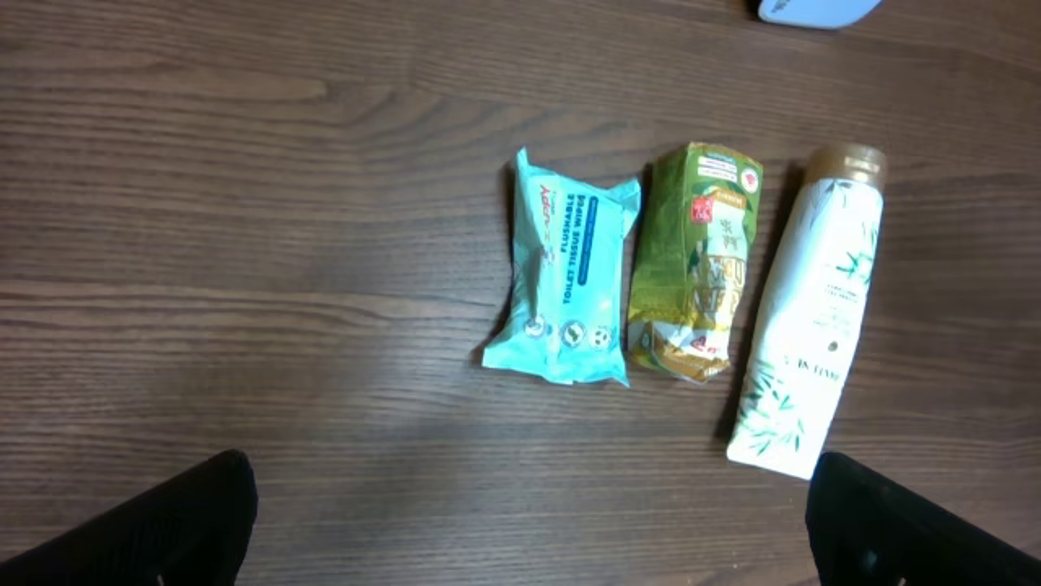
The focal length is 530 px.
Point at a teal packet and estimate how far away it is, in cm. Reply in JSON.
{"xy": [558, 341], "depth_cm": 28.3}
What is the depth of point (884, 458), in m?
0.359
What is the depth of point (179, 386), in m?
0.265
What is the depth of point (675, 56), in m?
0.361
